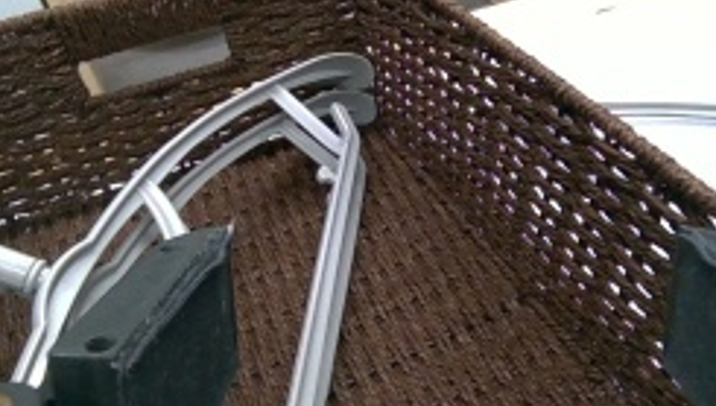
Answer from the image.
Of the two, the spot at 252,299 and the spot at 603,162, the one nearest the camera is the spot at 603,162.
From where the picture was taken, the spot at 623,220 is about 219 mm away.
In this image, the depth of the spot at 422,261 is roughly 325 mm.
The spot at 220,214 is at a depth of 368 mm.
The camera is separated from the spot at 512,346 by 281 mm.
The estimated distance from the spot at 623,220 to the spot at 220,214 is 228 mm.
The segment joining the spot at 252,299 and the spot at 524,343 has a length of 134 mm.
